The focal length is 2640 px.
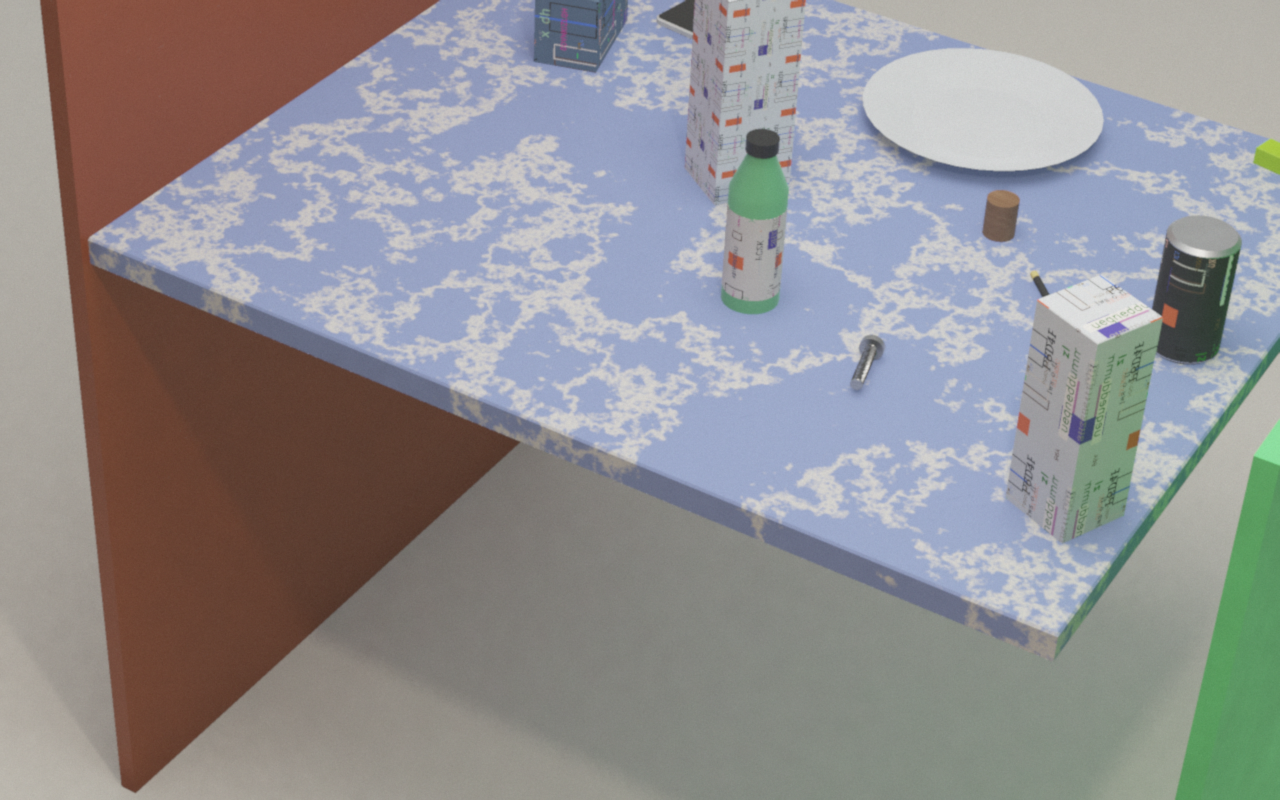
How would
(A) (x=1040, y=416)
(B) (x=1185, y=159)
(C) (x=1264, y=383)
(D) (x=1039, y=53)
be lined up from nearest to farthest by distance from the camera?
1. (A) (x=1040, y=416)
2. (B) (x=1185, y=159)
3. (C) (x=1264, y=383)
4. (D) (x=1039, y=53)

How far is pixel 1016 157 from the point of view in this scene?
2.642 m

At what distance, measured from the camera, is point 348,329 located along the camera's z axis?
2.365 meters

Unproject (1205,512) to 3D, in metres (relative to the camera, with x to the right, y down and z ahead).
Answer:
(0.719, 0.143, 3.361)

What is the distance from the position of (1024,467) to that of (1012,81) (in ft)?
2.312

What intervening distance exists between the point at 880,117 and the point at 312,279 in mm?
621

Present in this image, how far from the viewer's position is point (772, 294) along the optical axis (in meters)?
2.406

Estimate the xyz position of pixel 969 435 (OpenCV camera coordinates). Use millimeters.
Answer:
(284, 31, 2278)

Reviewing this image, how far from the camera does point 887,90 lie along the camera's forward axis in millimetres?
2720

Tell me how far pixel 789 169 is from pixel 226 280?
55.6 centimetres

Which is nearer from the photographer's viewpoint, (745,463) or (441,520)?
(745,463)

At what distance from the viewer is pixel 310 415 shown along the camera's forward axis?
9.614ft

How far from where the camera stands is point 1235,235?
232.6 cm

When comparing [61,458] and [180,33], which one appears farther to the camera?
[61,458]

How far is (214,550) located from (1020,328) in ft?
3.105

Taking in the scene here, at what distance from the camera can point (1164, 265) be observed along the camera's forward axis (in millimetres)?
2339

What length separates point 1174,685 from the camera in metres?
3.097
